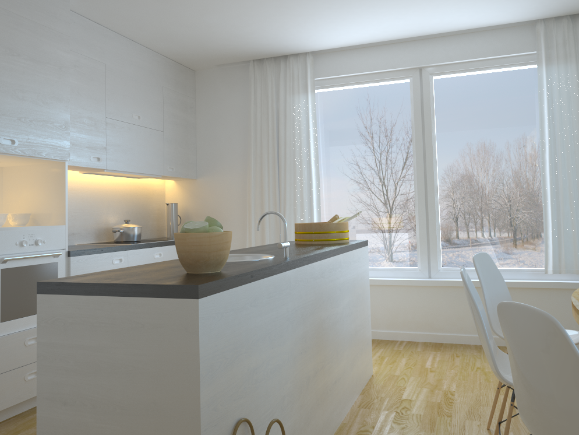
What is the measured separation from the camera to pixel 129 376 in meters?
1.58

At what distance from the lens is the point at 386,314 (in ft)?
15.5

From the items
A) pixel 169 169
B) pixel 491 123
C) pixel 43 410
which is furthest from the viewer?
pixel 169 169

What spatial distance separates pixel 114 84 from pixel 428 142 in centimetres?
277

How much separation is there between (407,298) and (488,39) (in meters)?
2.38

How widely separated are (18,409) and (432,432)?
2409mm

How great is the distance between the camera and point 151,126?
183 inches

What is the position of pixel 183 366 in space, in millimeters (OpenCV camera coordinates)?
(-305, 426, 1513)

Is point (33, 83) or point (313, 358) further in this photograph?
point (33, 83)

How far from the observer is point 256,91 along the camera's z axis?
5.09 metres

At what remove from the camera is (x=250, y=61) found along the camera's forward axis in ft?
16.7

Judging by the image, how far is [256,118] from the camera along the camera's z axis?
509 cm

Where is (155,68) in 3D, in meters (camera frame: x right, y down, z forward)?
(-1.24, -1.38, 4.72)

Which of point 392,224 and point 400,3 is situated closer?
point 400,3

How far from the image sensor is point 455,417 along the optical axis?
2.94m

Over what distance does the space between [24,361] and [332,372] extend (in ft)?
5.99

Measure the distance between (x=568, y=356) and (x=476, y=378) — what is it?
8.49 ft

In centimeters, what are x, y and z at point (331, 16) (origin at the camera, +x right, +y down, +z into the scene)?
(33, -159, 398)

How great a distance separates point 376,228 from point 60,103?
288 centimetres

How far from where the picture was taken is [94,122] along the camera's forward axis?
3960mm

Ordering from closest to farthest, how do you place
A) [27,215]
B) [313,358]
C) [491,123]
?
[313,358]
[27,215]
[491,123]

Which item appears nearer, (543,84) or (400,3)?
(400,3)

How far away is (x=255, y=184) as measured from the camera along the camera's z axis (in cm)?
510
